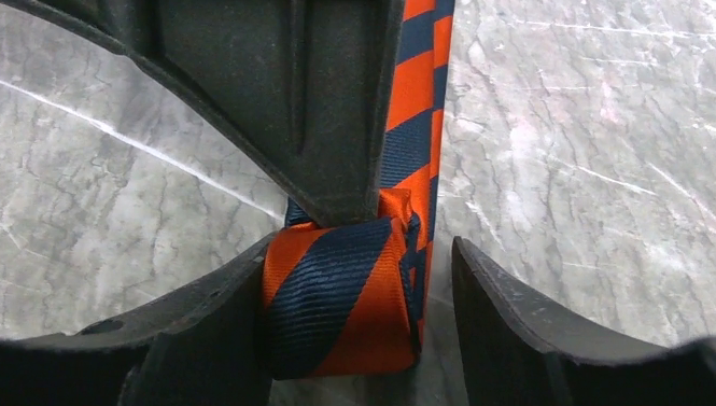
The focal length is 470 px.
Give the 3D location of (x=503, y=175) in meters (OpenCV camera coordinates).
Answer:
(0.056, -0.011, 0.175)

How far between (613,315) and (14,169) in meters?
0.211

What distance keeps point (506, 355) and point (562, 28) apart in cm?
19.4

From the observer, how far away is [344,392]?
0.446 ft

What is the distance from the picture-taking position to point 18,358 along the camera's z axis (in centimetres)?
4.5

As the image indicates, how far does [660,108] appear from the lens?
0.642ft

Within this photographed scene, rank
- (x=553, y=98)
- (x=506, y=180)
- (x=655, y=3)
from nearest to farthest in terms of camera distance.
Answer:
(x=506, y=180), (x=553, y=98), (x=655, y=3)

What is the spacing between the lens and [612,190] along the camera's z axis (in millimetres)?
173

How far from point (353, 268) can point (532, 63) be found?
149mm

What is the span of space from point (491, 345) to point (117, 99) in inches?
6.58

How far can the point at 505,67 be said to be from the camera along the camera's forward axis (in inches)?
8.01

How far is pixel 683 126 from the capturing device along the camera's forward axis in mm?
191

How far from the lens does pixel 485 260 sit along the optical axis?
0.119 m

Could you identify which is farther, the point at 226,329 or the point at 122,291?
the point at 122,291

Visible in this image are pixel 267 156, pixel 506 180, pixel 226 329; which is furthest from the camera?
pixel 506 180

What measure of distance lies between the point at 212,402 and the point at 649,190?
0.562ft

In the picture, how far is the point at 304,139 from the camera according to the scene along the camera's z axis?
0.116 m

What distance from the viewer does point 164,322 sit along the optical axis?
0.081 m

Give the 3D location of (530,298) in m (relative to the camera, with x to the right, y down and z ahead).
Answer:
(0.035, 0.019, 0.092)

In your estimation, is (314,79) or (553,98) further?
(553,98)

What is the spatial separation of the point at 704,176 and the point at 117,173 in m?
0.226

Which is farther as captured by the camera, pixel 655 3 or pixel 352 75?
pixel 655 3

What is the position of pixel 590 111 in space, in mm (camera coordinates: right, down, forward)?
(101, -40, 193)
